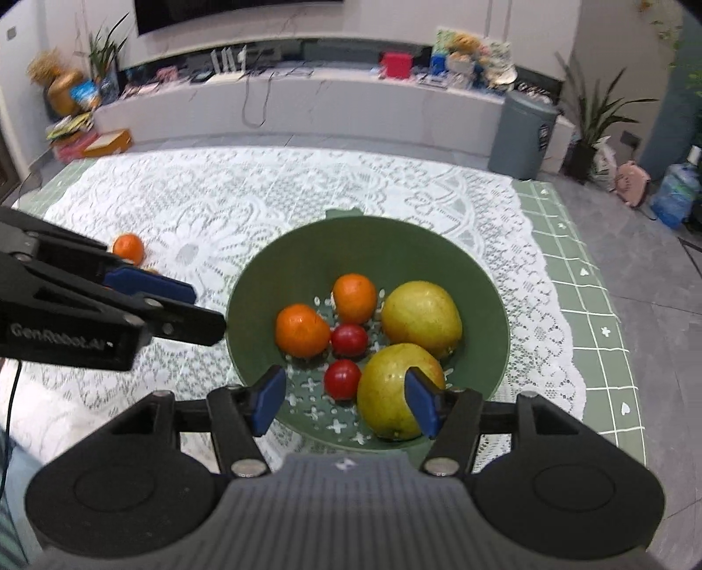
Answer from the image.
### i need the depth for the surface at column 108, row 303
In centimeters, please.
Around 9.9 cm.

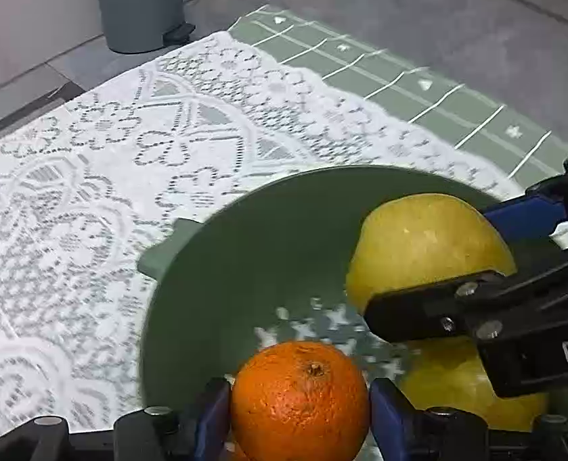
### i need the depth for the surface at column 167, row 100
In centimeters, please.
Around 44.3 cm.

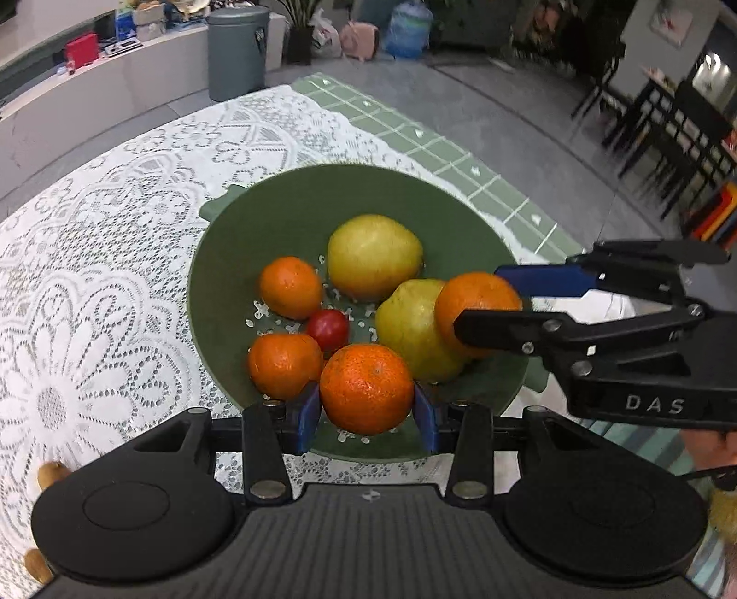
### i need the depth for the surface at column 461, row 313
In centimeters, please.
Around 15.4 cm.

